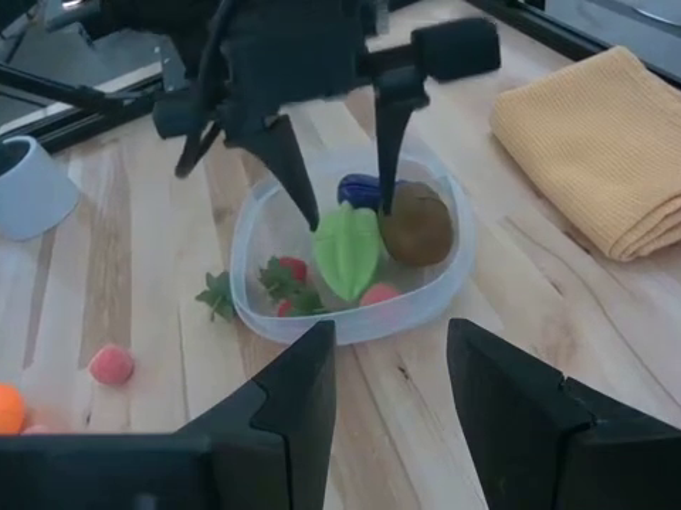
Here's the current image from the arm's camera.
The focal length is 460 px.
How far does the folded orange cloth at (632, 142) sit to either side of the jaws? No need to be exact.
right 0.20 metres
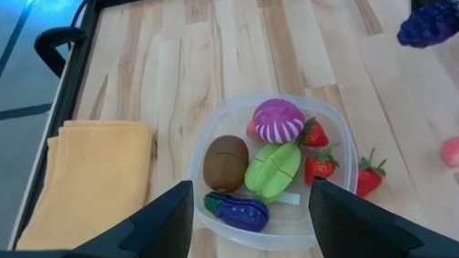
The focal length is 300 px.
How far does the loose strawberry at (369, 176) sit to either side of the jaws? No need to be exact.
right 0.14 metres
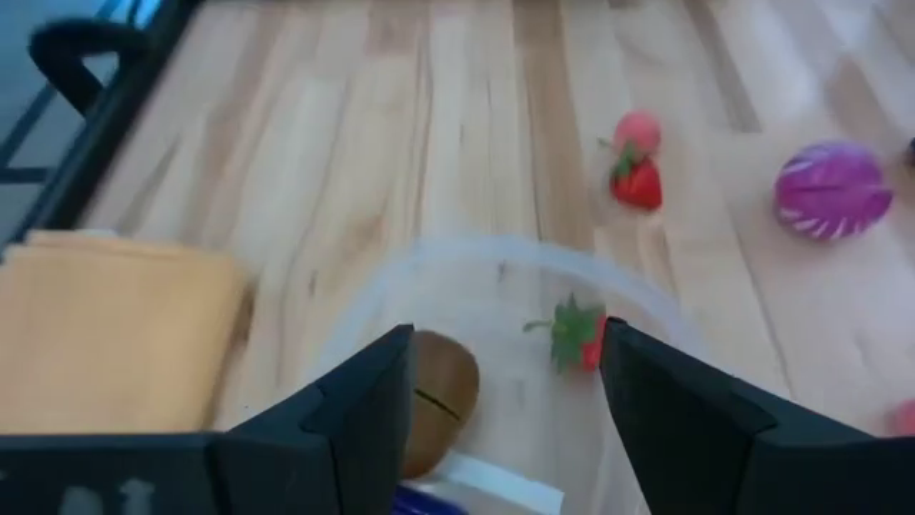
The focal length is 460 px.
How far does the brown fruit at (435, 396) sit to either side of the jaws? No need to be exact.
left 0.02 metres
